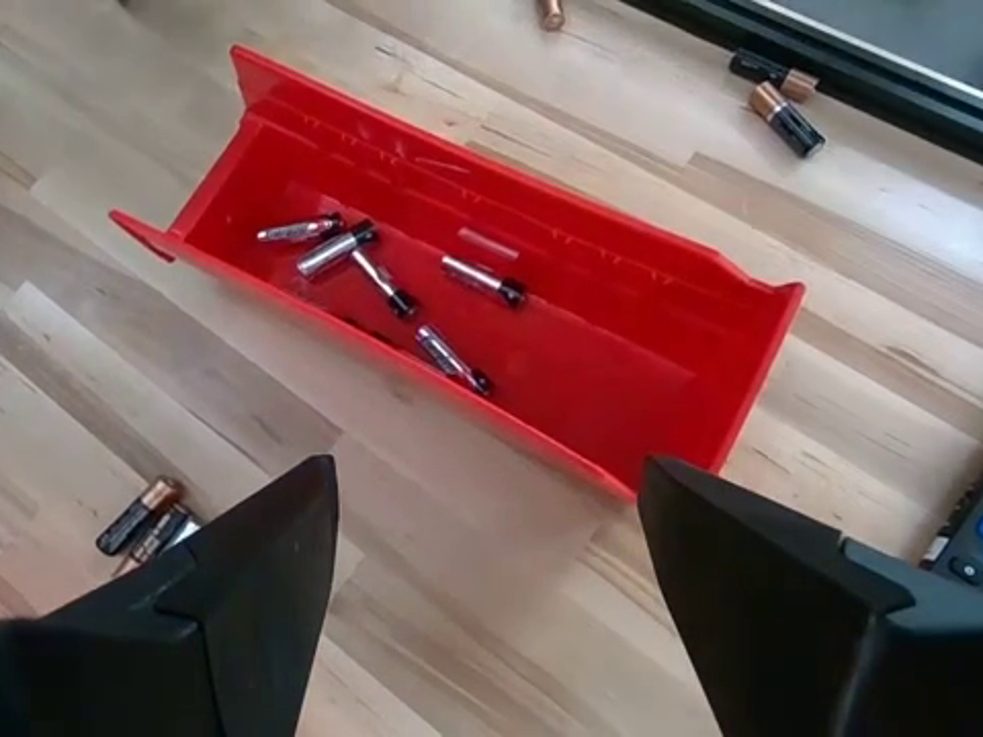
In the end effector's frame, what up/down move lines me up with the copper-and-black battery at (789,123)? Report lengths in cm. Up: 5.4 centimetres.
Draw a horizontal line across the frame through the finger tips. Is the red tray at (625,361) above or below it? Above.
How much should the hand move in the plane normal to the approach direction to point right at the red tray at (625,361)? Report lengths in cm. Right: 8.7 centimetres, then down: 6.4 centimetres.
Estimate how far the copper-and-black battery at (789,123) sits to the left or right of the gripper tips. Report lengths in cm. Right: 18.5 centimetres.
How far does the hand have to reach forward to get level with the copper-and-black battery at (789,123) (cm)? Around 29.7 centimetres.
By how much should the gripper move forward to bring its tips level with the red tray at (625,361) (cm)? Around 23.2 centimetres.
